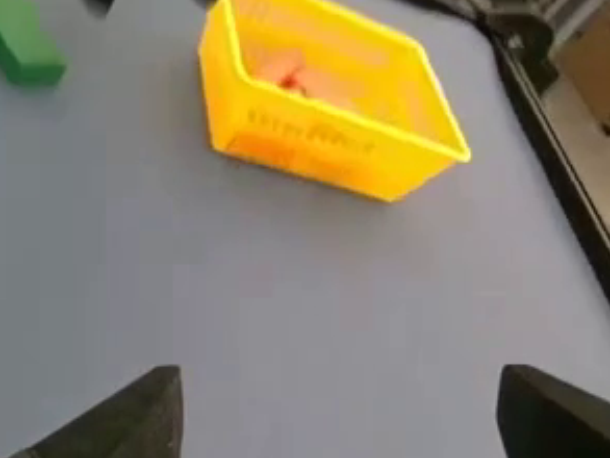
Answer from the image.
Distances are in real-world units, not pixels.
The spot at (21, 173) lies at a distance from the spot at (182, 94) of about 12.0 centimetres.
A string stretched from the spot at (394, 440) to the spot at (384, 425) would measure 0.8 centimetres.
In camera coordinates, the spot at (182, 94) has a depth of 37.9 centimetres.
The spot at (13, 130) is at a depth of 29.6 centimetres.
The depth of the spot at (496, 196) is 50.4 centimetres.
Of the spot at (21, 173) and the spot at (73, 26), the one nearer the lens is the spot at (21, 173).
